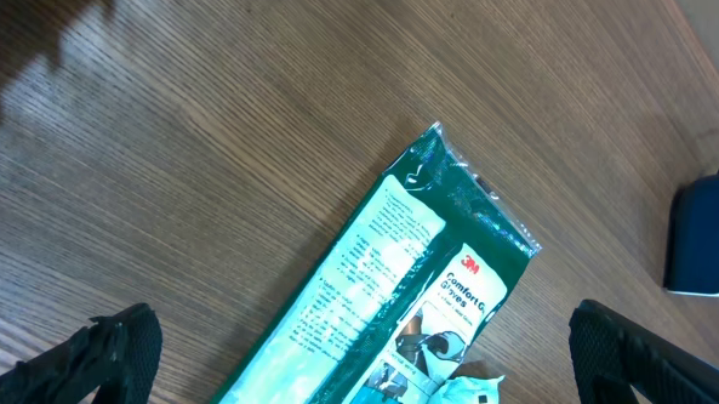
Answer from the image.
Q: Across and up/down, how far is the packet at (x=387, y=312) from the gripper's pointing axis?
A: Right: 1.4 centimeters and down: 10.8 centimeters.
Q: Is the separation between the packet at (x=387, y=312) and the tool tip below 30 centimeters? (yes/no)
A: Yes.
